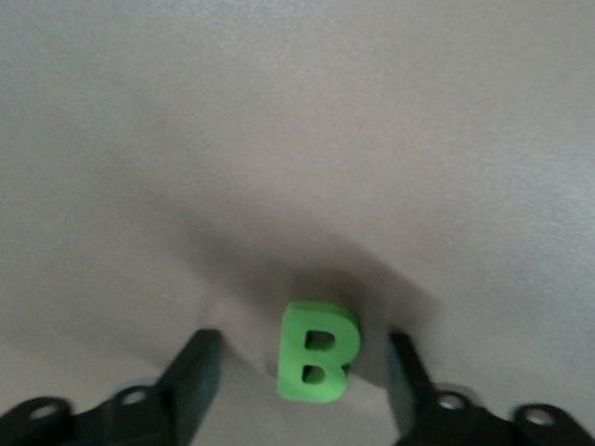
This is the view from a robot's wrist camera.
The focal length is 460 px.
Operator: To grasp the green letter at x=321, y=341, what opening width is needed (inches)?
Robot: 0.9 inches
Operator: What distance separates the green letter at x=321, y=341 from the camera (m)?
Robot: 0.148 metres
